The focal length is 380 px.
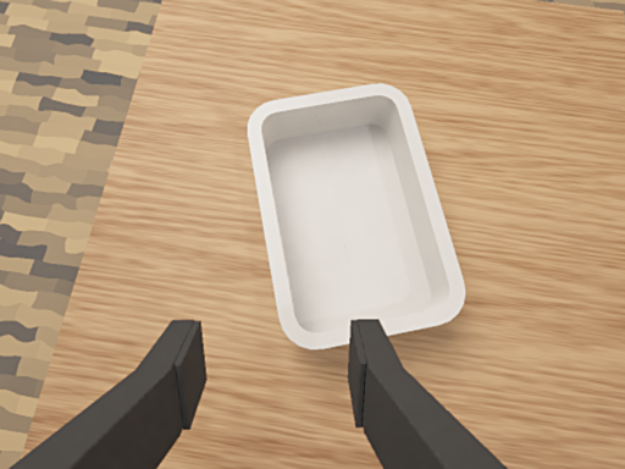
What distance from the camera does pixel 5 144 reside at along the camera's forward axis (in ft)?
0.736

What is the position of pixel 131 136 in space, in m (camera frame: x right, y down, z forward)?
(-0.107, -0.058, 0.226)

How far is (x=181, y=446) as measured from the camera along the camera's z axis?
182 millimetres

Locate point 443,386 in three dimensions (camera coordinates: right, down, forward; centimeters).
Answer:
(6.5, 7.5, 19.0)

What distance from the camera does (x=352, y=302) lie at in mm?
198

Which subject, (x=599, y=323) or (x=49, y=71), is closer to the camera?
(x=599, y=323)

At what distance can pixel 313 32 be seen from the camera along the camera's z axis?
24.7 cm

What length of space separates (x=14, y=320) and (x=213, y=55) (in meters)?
0.187

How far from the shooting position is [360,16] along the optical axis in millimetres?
250

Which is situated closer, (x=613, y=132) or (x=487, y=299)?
(x=487, y=299)

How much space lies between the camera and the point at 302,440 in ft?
0.601

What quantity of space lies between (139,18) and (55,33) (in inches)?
2.12

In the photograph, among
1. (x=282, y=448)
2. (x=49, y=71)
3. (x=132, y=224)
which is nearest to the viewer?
(x=282, y=448)

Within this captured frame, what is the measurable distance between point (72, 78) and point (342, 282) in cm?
20.7

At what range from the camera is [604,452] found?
0.183 m

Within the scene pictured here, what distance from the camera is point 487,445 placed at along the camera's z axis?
18.3cm

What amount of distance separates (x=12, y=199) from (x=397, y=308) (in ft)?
0.724
